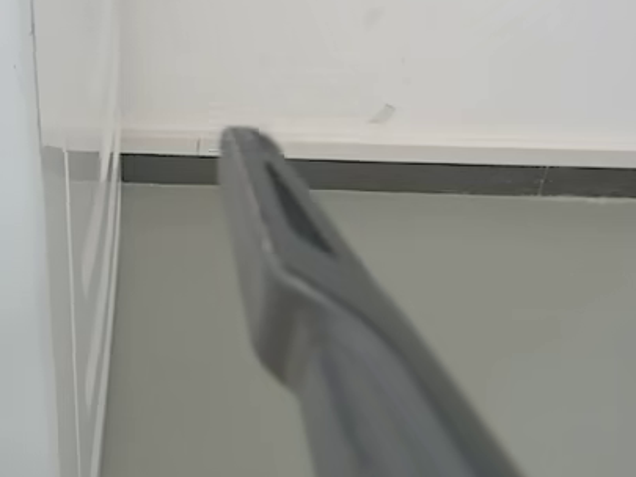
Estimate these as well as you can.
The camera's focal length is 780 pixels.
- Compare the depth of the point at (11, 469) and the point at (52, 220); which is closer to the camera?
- The point at (52, 220).
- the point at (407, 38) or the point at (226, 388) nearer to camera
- The point at (226, 388).
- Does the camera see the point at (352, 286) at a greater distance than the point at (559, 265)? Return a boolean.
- False
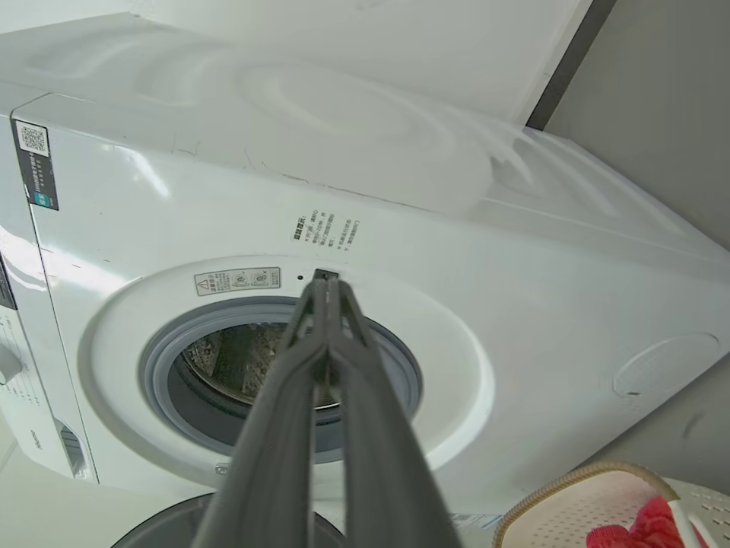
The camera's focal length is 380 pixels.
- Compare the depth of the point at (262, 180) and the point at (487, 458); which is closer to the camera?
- The point at (262, 180).
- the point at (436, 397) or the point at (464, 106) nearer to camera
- The point at (436, 397).
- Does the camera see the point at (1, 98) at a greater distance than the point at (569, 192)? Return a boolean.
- False
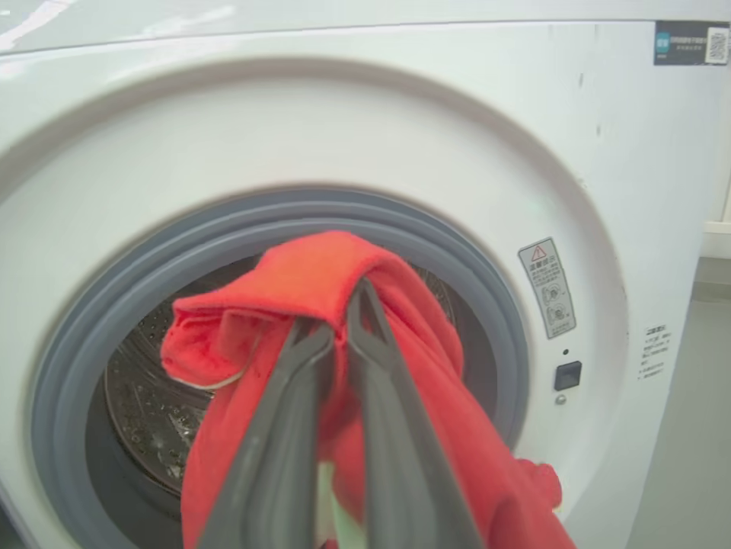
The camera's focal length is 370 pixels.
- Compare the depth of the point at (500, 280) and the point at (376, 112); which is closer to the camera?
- The point at (376, 112).
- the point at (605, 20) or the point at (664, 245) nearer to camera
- The point at (605, 20).
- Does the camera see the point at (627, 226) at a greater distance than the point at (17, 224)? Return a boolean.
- True
